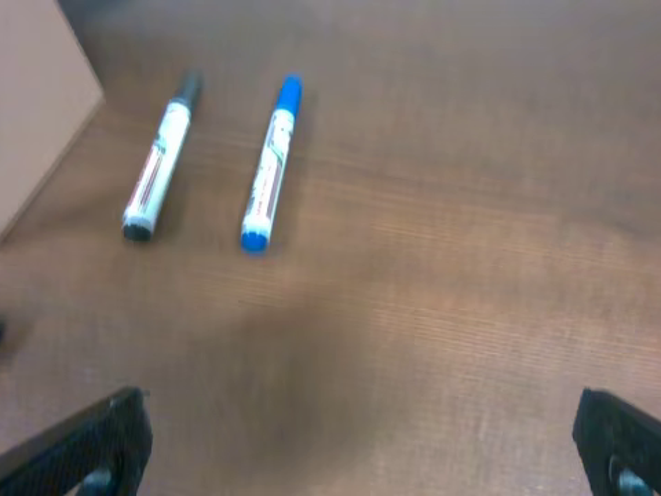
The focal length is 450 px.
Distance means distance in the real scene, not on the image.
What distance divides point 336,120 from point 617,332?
0.715 feet

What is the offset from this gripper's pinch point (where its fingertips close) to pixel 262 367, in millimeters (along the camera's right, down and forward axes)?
(-40, 23, 125)

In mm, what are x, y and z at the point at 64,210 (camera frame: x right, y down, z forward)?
(-156, -22, 275)

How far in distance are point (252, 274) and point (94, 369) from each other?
87mm

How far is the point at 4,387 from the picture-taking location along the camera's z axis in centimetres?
21.9

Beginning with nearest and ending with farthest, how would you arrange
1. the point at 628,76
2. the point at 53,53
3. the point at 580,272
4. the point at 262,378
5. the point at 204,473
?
1. the point at 204,473
2. the point at 262,378
3. the point at 580,272
4. the point at 53,53
5. the point at 628,76

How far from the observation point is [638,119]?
1.019 ft

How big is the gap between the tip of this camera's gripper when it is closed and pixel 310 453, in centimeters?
11.9

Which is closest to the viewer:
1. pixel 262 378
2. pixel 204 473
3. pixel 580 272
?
pixel 204 473

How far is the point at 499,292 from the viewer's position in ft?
0.778

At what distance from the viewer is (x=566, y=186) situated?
0.277m

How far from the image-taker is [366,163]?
291 mm

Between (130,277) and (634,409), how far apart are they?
0.780 feet

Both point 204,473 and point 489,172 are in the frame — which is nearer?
point 204,473

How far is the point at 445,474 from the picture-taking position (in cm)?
19.1

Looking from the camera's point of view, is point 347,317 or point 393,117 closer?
point 347,317

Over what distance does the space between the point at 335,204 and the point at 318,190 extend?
15 millimetres

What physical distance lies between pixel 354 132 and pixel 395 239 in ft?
0.297

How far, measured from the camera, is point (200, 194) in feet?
0.917

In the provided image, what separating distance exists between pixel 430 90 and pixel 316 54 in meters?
0.097

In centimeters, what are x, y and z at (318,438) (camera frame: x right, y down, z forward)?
(-0.5, 8.6, 20.1)

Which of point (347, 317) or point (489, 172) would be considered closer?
point (347, 317)

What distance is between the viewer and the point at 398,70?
13.49 inches

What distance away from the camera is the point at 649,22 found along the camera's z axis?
0.378 metres

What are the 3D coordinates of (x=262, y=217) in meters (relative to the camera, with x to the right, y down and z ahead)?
(-0.037, -0.017, 0.249)

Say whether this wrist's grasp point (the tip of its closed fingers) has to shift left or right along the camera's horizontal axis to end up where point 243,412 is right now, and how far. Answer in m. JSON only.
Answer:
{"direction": "left", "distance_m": 0.047}

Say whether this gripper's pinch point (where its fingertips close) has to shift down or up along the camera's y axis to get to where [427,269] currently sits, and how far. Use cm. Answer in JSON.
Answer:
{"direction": "up", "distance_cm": 2.3}
